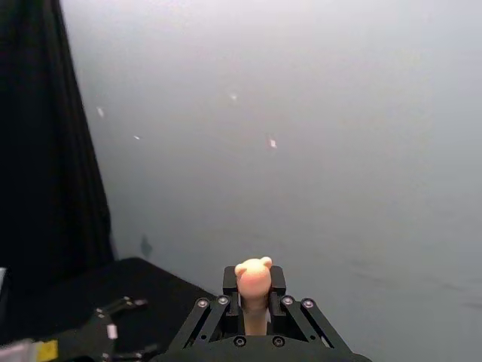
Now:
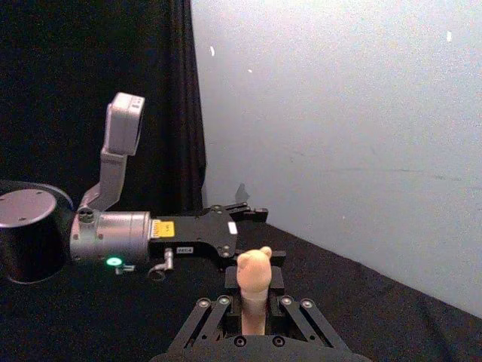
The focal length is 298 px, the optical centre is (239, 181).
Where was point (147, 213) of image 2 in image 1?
[26, 340]
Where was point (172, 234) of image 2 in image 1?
[54, 356]
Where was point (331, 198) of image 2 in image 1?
[216, 253]
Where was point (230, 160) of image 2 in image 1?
[130, 212]
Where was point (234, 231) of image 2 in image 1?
[113, 335]
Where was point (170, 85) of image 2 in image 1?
[60, 142]
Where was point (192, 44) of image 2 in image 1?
[78, 99]
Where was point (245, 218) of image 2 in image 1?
[126, 313]
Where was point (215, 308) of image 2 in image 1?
on the gripper
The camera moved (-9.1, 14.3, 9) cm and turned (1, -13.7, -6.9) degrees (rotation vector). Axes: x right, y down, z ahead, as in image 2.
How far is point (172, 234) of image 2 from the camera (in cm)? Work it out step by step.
Same point in image 1: (54, 356)
Lens distortion: small
Corrected for the turn = (54, 356) rotated by (-1, 13.7, 6.9) degrees = (123, 326)
Parallax in y = 326 − 234 = 92 px
Pixels from centre = 326 − 181 = 145 px
Depth = (focal length × move down − pixels from centre × move ahead) ÷ parallax = (298 × 14.3 − 145 × 9) ÷ 92 = (4261.4 − 1305) ÷ 92 = 2956.4 ÷ 92 = 32.1 cm
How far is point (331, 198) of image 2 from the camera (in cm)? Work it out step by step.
Same point in image 1: (216, 253)
Lens distortion: small
Corrected for the turn = (216, 253) rotated by (-1, 13.7, 6.9) degrees = (279, 260)
Parallax in y = 260 − 198 = 62 px
Pixels from centre = 260 − 181 = 79 px
Depth = (focal length × move down − pixels from centre × move ahead) ÷ parallax = (298 × 14.3 − 79 × 9) ÷ 62 = (4261.4 − 711) ÷ 62 = 3550.4 ÷ 62 = 57.3 cm
